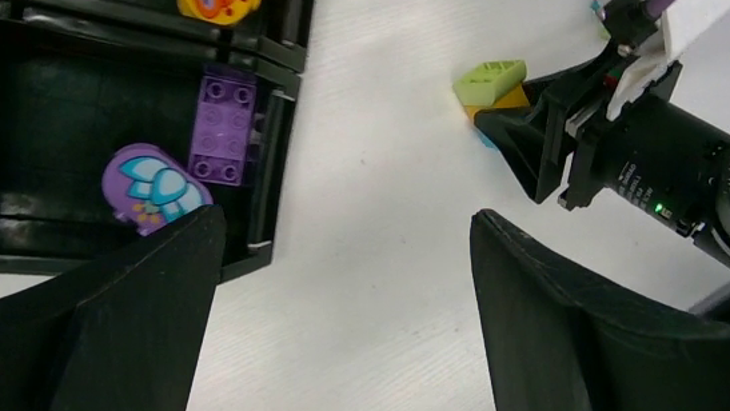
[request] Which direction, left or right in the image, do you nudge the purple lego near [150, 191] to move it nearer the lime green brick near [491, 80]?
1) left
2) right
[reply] 2
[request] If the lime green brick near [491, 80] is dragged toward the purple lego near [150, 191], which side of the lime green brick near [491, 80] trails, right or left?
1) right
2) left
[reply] 1
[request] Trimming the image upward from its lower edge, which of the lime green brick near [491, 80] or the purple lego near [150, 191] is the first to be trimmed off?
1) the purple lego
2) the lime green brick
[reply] 1
